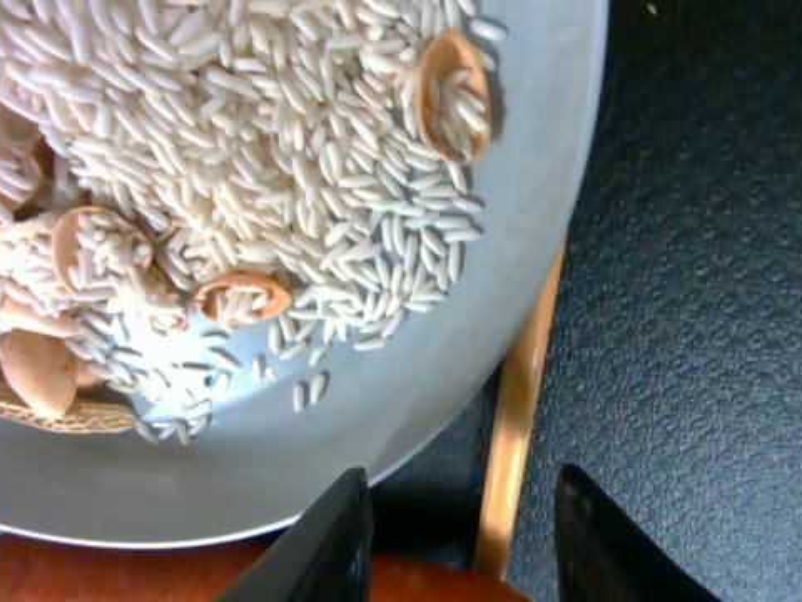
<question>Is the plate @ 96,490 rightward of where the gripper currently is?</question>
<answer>no</answer>
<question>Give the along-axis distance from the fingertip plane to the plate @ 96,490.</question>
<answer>approximately 0.013 m</answer>
